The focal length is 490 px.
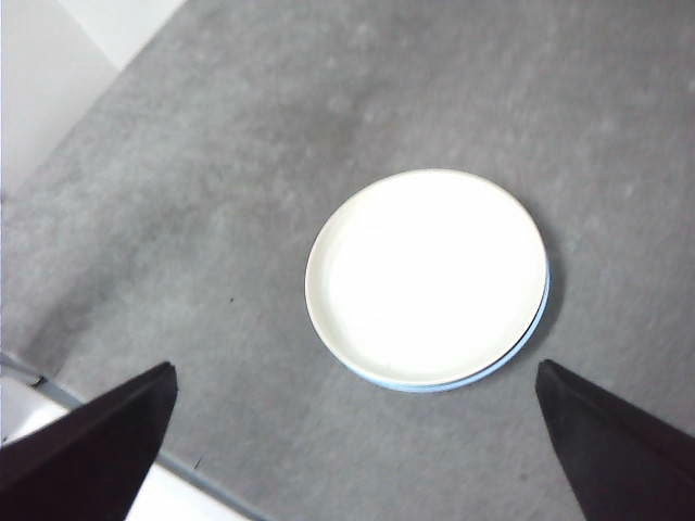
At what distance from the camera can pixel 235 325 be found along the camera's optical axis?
48.4 centimetres

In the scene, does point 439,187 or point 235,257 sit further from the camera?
point 235,257

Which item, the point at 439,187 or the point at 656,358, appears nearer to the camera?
the point at 656,358

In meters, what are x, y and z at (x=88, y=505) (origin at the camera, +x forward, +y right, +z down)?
(0.090, -0.049, 0.045)

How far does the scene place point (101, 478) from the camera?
0.306 feet

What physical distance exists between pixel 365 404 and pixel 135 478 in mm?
311

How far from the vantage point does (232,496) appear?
399 millimetres

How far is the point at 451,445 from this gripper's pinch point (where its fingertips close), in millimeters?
275

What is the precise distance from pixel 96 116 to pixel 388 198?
22.19 inches

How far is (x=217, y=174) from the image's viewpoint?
2.014ft

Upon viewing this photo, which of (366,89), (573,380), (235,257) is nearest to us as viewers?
(573,380)

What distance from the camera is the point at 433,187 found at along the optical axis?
0.468m

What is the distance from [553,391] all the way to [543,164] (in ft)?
1.301

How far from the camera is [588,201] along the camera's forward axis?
1.417 ft

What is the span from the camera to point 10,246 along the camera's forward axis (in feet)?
2.216

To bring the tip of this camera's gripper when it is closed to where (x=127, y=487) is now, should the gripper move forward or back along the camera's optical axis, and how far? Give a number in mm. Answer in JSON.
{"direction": "back", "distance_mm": 21}

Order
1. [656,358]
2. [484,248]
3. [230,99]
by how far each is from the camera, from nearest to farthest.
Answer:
[656,358] → [484,248] → [230,99]

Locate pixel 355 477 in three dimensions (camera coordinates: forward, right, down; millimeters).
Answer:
(375, 0, 167)

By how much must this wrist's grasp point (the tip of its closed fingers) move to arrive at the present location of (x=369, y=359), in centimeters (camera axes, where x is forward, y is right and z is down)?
(28.4, 1.0, 5.4)

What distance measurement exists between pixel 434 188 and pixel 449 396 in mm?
194

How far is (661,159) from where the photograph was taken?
16.86 inches

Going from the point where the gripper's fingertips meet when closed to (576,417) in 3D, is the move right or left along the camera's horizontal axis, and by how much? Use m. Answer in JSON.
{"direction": "right", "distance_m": 0.045}

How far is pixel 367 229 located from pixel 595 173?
21.2cm

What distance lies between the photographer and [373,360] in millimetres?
406

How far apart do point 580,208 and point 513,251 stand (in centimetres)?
7.5

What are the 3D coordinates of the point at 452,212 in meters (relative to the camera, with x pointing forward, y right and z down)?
(0.459, 0.090, -0.044)

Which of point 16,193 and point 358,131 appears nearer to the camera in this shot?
point 358,131
